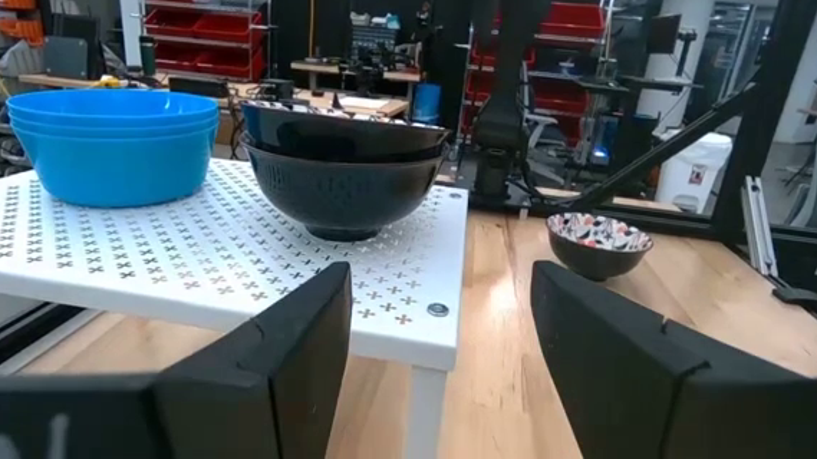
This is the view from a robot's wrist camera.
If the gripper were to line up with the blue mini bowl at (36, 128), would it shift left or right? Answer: left
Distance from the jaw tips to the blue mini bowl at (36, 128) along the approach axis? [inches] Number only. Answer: 6.1
